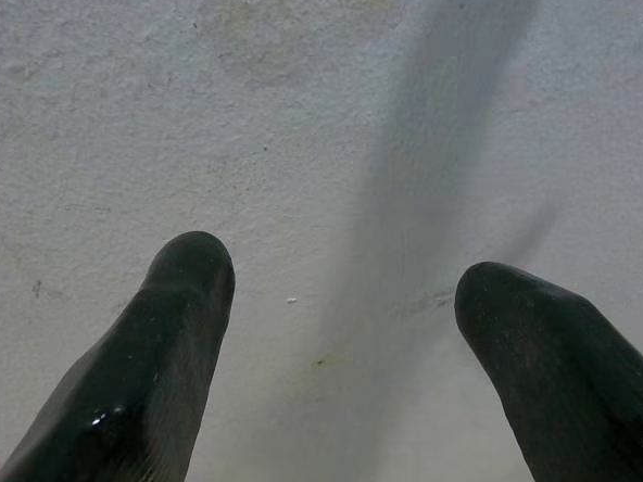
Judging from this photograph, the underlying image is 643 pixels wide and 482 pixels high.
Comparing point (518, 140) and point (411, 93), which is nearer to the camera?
point (411, 93)

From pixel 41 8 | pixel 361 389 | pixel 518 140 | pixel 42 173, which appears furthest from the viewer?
pixel 361 389

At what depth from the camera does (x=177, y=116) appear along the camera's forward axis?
139mm

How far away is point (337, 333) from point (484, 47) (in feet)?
0.49

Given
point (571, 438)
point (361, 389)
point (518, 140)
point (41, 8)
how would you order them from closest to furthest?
point (571, 438)
point (41, 8)
point (518, 140)
point (361, 389)

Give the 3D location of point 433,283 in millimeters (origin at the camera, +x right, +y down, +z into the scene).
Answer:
(58, 22, 227)

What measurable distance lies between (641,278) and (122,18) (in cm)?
30.7

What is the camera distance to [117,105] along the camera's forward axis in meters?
0.13

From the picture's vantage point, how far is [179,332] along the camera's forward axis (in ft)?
0.22

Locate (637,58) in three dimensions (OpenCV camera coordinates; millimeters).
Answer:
(121, -70, 170)

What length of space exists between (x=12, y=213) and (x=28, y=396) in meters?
0.11

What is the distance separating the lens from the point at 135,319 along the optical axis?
0.221ft

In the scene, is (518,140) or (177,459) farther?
(518,140)

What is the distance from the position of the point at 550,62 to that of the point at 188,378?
164 mm

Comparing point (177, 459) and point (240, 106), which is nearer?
point (177, 459)

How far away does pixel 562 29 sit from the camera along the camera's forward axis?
15.4 centimetres

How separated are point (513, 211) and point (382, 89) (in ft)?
0.31

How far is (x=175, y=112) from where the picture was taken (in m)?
0.14

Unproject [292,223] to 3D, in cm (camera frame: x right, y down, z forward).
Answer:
(-1.2, -0.7, 17.8)

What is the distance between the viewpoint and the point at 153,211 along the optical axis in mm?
157

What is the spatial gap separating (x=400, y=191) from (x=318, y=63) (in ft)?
0.21

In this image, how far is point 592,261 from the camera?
0.814 feet

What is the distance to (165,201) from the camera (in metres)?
0.16
